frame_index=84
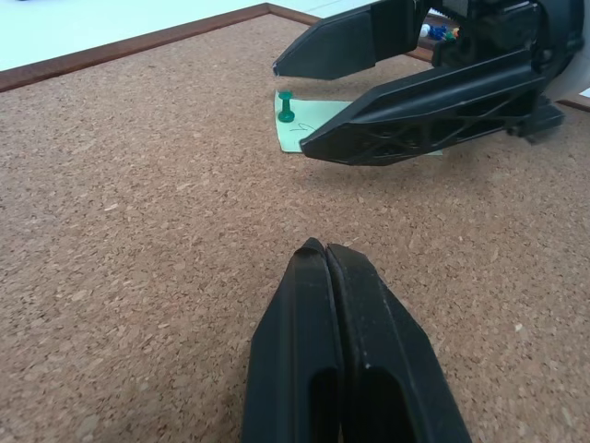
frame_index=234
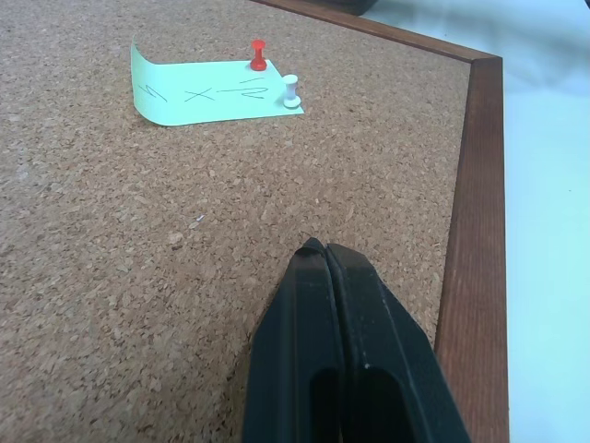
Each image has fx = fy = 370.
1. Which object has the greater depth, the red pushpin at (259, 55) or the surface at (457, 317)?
the red pushpin at (259, 55)
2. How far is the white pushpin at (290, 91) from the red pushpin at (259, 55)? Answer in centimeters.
3.6 centimeters
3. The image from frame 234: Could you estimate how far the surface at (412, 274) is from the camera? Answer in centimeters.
11.0 centimeters
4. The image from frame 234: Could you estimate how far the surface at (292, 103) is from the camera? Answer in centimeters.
15.9 centimeters
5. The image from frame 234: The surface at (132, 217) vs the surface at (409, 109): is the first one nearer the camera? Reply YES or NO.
YES
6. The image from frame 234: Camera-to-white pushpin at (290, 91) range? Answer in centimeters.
15.5 centimeters
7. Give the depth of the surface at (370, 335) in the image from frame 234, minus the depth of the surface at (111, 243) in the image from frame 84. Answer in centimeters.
-4.8 centimeters
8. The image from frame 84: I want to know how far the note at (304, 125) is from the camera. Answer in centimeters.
17.3 centimeters
